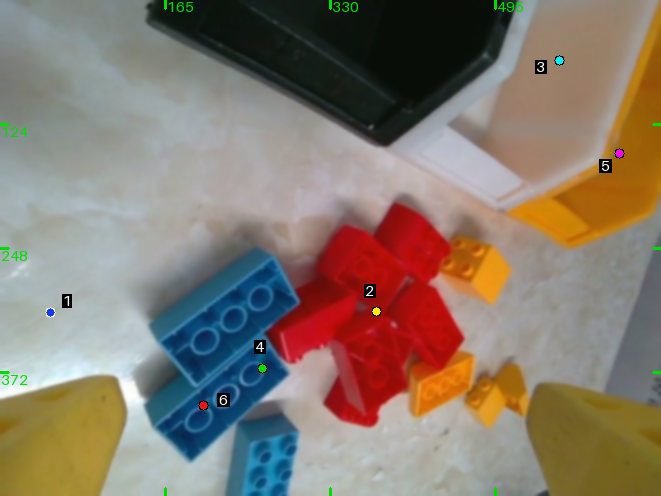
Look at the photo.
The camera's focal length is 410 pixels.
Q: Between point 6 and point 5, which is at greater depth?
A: point 5
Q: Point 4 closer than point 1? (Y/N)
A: N
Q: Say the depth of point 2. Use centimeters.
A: ~23.0 centimeters
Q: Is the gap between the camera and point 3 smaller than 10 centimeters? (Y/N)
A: N
